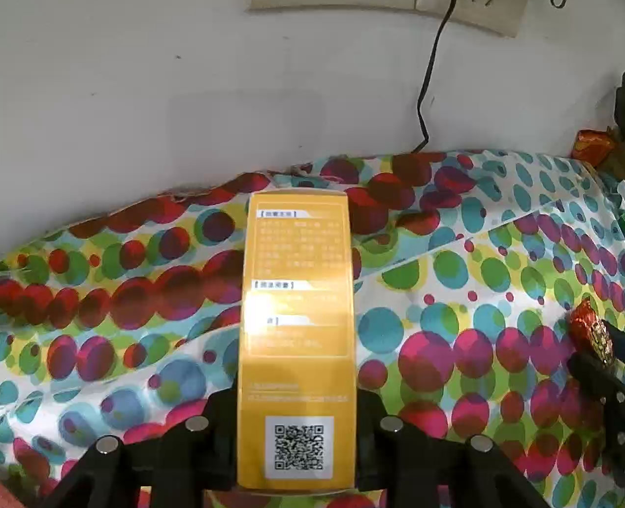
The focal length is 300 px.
The camera is separated from the point at x=394, y=211 by 18.6 cm.
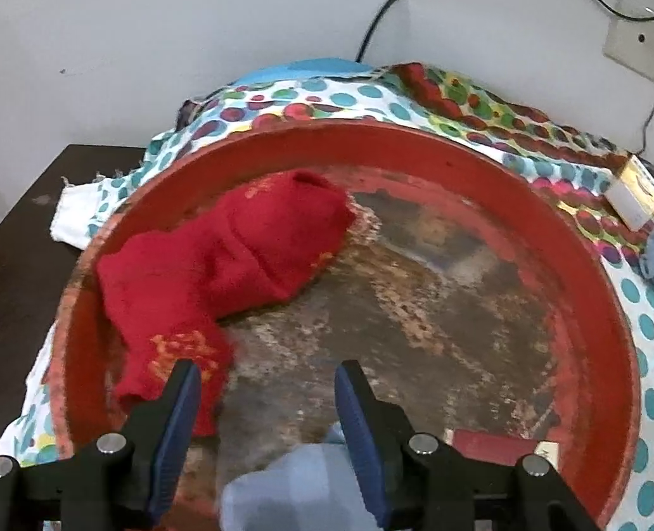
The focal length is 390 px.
The camera is separated from the point at x=192, y=28 by 38.9 cm.
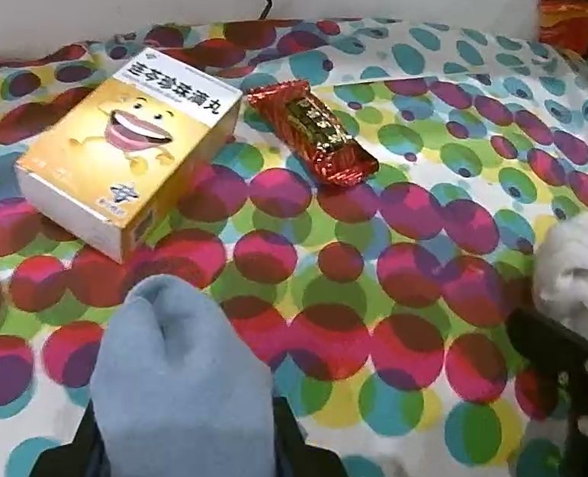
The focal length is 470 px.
The camera is separated from the point at x=559, y=49 by 34.8 cm.
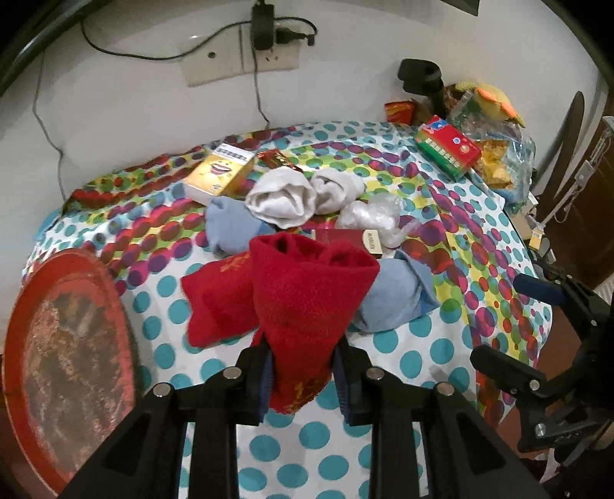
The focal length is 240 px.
The camera is separated from the point at x=225, y=185 by 24.2 cm.
